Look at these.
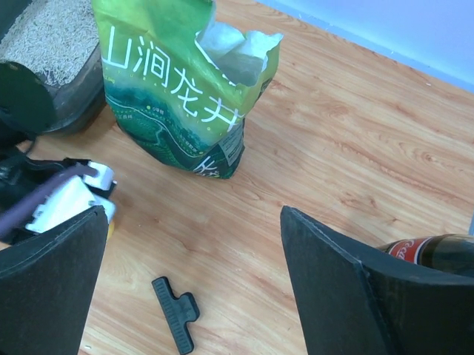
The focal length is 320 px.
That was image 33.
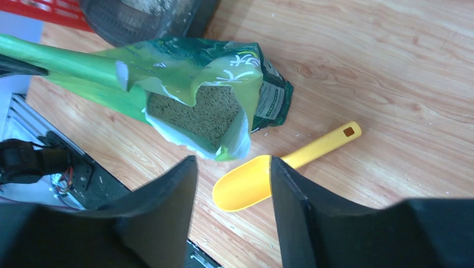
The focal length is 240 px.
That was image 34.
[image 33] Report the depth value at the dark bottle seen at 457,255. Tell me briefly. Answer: 25.4 centimeters.
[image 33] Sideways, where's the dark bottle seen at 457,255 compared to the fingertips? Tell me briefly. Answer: I'd say 21.9 centimeters right.
